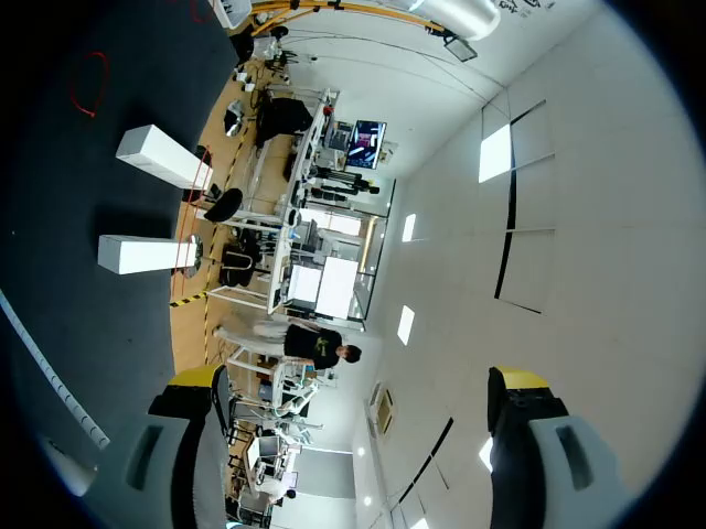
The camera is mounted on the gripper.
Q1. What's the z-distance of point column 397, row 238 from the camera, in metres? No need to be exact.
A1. around 5.85 m

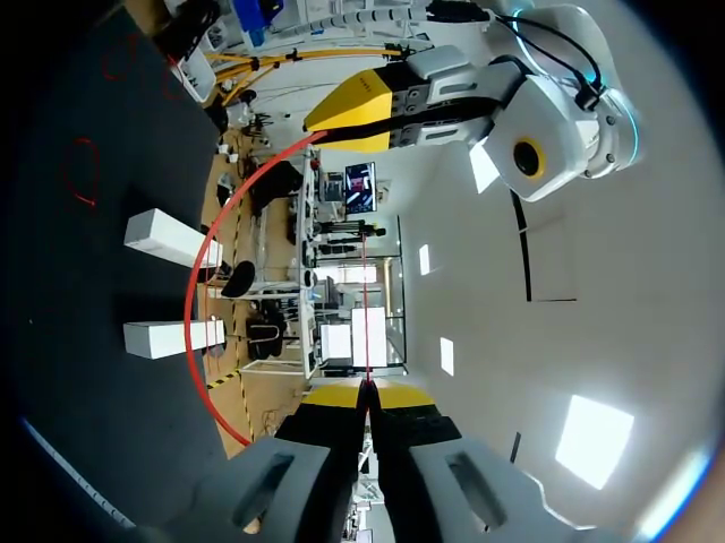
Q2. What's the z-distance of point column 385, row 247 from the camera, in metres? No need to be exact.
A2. around 5.91 m

